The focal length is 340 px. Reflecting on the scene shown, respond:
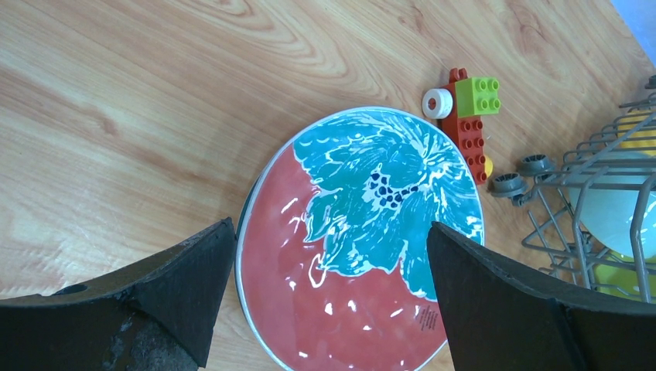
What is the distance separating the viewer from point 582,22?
0.440 m

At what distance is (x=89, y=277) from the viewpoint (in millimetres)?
197

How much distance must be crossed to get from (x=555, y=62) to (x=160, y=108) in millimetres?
450

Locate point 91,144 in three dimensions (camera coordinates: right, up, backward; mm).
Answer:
(-144, 26, -196)

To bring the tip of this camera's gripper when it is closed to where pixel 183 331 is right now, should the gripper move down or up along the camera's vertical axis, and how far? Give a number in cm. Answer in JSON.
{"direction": "down", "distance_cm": 2.5}

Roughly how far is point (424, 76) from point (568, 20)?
266 millimetres

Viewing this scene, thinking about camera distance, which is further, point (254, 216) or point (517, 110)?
point (517, 110)

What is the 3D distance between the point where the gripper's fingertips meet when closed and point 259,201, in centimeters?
8.1

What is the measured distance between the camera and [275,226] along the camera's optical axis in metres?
0.228

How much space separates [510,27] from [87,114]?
16.16 inches

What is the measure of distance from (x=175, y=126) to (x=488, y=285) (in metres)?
0.203

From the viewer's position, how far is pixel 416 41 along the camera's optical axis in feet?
1.012

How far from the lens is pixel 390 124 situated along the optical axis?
0.257 metres

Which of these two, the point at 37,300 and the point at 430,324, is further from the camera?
the point at 430,324

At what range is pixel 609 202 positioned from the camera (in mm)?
319

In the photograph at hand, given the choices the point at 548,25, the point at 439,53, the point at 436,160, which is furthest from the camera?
the point at 548,25

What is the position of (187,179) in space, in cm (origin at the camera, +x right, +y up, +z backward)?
(-9.7, 0.6, -22.1)

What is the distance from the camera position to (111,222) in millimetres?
202

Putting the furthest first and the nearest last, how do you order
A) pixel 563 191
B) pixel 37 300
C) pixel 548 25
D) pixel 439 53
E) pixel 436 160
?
1. pixel 548 25
2. pixel 563 191
3. pixel 439 53
4. pixel 436 160
5. pixel 37 300

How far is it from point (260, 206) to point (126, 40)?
0.428 feet

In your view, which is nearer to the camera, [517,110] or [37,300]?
[37,300]

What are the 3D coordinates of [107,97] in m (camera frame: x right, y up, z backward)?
(-0.136, 0.055, -0.199)

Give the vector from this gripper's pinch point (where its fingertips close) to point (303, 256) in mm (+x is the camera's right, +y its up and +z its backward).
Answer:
(-21, -32, -93)

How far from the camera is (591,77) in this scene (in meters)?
0.456

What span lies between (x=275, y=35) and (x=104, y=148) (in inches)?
5.43

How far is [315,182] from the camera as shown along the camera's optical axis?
24.3 cm

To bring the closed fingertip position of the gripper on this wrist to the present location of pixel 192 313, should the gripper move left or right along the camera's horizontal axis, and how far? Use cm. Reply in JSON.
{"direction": "left", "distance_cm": 4.3}
